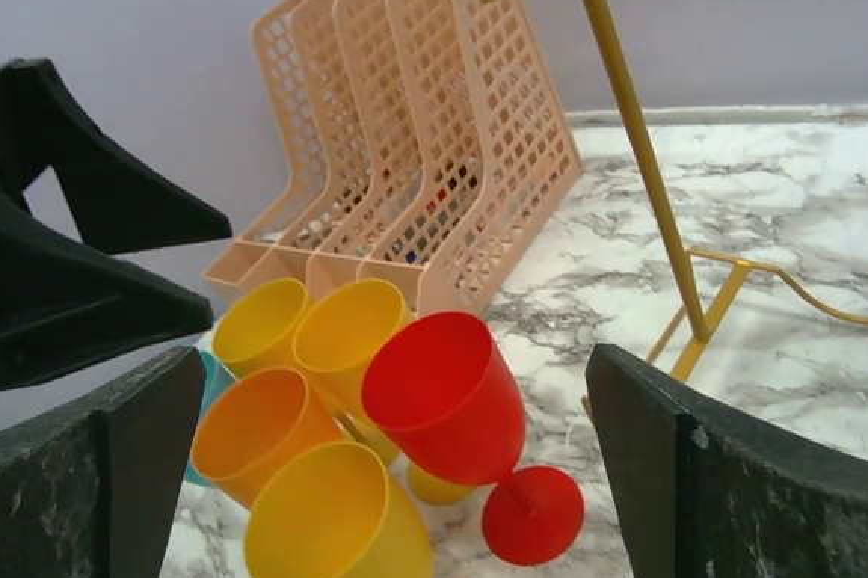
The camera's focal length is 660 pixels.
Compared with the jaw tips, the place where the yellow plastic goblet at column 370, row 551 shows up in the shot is lower.
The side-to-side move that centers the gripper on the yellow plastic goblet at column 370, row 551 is 1.7 cm to the left.
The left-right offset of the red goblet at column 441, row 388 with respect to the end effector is 1.9 cm to the right.
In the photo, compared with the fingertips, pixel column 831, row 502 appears lower.
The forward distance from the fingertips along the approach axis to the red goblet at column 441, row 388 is 12.6 cm.
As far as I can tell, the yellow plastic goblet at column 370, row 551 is 29.2 cm from the camera.
